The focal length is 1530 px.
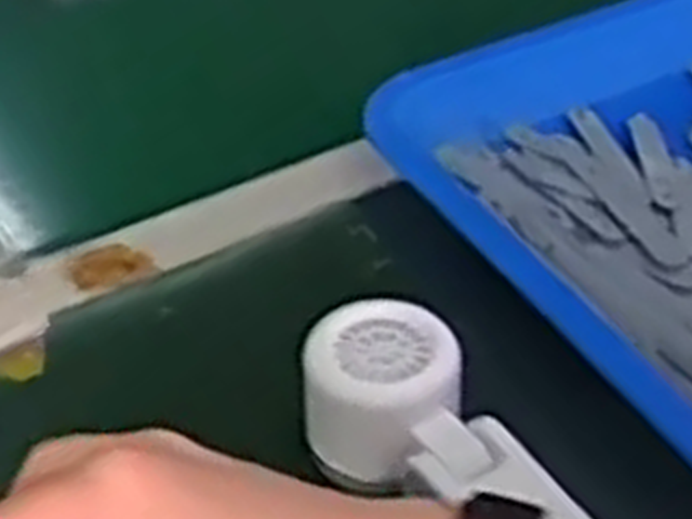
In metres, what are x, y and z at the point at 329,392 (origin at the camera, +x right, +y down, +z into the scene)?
(-0.006, 0.049, 0.563)

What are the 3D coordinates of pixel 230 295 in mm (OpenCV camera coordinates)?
(-51, 16, 687)

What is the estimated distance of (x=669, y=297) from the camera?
63.8 cm

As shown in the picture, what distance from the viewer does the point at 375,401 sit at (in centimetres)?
55.8

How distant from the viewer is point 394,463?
0.559 m

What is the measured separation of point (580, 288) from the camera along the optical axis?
637mm

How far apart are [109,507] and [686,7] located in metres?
0.517

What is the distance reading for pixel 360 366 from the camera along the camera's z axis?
0.566 metres

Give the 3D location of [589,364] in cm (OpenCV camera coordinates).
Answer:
(9.6, 4.1, 59.9)

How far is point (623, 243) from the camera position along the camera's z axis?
667 mm

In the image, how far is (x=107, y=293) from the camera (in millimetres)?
673

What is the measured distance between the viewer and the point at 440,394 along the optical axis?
56.7 centimetres

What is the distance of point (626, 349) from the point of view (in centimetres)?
59.4
